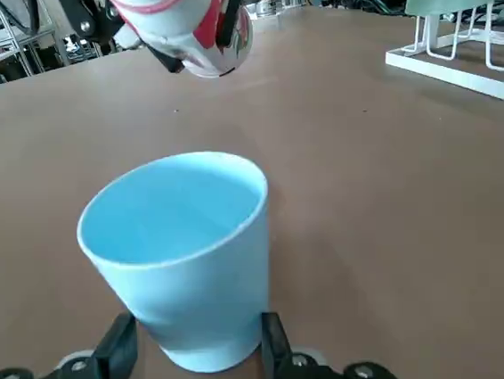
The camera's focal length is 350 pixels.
Aiming the end effector at the bottle at pixel <188, 28> requires, in the camera image, a move up.
Compared with the fingertips, the bottle at pixel <188, 28> sits off to the side by 0.9 centimetres left.
To be level with the bottle at pixel <188, 28>, the gripper must still advance 5.3 centimetres.
